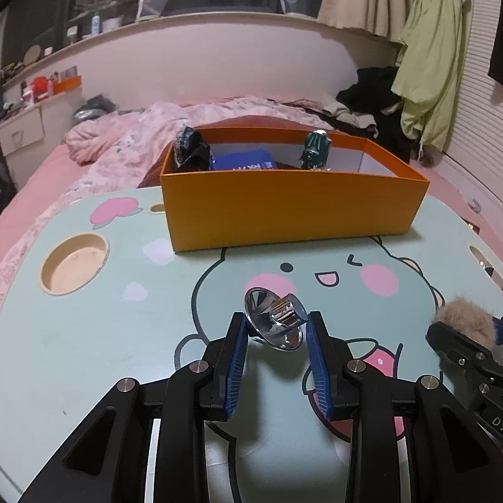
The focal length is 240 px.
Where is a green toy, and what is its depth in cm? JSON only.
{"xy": [315, 147], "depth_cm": 25.0}
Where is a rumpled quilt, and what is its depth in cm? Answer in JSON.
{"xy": [126, 133], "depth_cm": 56.1}
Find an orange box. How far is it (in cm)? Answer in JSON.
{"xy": [289, 209], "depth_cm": 18.0}
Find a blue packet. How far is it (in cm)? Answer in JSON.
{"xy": [243, 161], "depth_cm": 21.8}
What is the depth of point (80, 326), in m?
0.126
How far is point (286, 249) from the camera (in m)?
0.202
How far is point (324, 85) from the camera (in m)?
1.109
